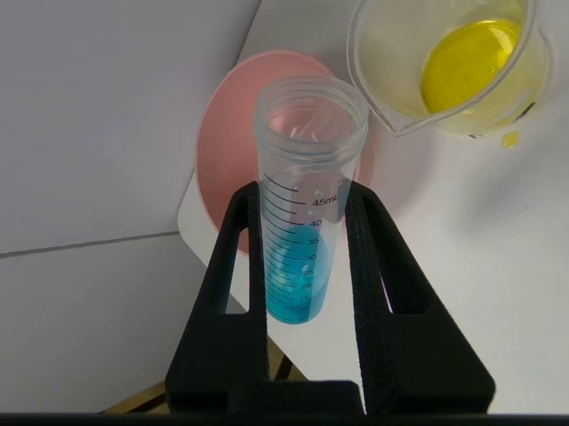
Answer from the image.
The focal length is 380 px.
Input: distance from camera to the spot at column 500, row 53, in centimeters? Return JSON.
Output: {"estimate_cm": 24.3}
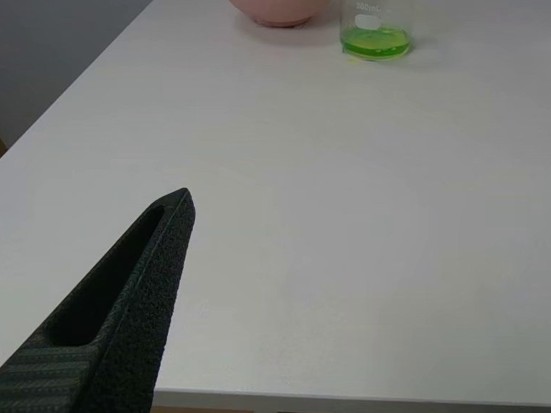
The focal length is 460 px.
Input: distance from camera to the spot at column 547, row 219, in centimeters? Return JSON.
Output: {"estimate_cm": 28.0}
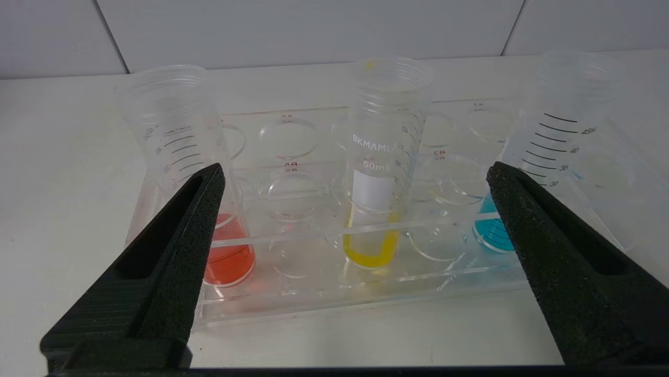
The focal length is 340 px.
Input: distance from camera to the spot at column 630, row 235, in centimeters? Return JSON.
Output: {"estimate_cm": 22.6}
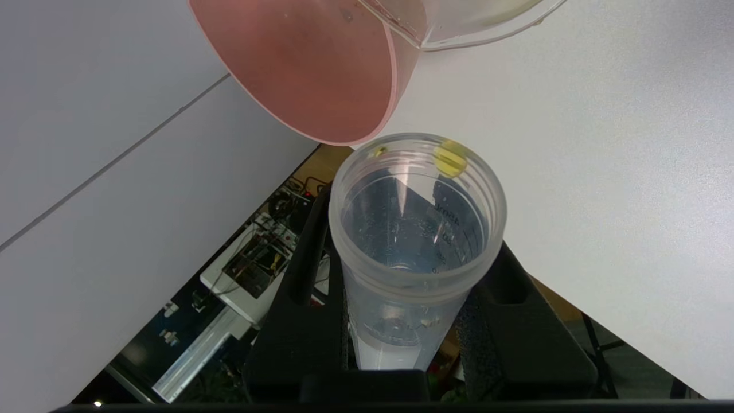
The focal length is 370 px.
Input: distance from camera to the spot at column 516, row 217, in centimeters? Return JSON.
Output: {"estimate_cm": 31.2}
